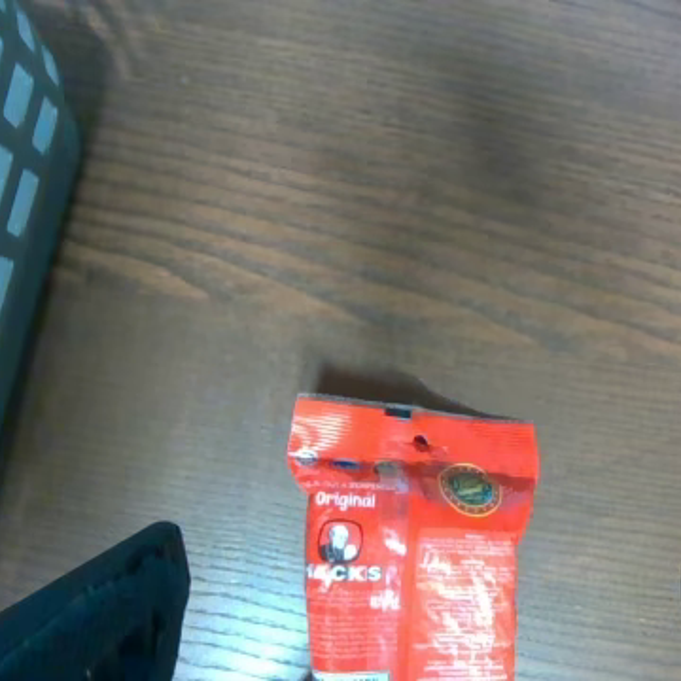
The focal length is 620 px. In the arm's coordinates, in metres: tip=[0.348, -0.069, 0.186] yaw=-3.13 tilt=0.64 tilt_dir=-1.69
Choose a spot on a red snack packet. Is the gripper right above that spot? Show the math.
Red snack packet: pixel (417, 479)
Where the gripper would land: (391, 492)
Offset right in the picture ≈ 0.011 m
Offset up in the picture ≈ 0.005 m
Picture right, in the arm's axes = (cos(yaw), sin(yaw)) = (cos(-3.13), sin(-3.13)) = (-1.000, -0.012)
Picture up, in the arm's axes = (-sin(yaw), cos(yaw)) = (0.012, -1.000)
Move = offset right × picture right + offset up × picture up = 0.011 × (-1.000, -0.012) + 0.005 × (0.012, -1.000) = (-0.011, -0.005) m
Goal = tip + move = (0.348, -0.069) + (-0.011, -0.005) = (0.337, -0.074) m
Distance to move = √((-0.011)² + (-0.005)²) = 0.012 m
Lined up (within 0.02 m)? 0.012 < 0.02, so yes
